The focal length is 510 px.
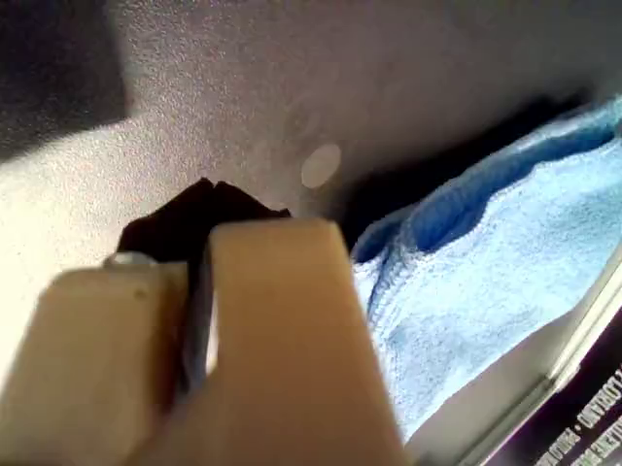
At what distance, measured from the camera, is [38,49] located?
0.241 ft

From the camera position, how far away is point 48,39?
0.240 ft
